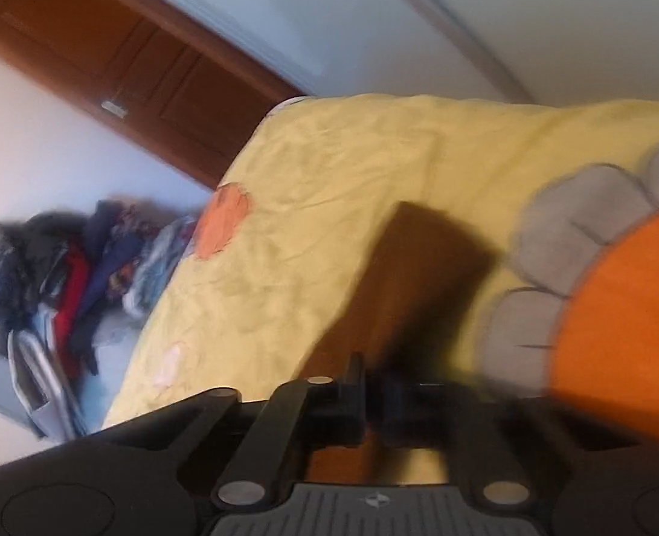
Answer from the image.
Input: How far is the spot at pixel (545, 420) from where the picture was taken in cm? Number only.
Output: 7.4
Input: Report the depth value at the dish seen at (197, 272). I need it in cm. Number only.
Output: can't see any dish
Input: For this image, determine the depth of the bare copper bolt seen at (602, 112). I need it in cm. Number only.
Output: not found
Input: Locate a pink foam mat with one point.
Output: not in this picture
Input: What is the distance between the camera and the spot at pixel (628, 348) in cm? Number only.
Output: 9.3
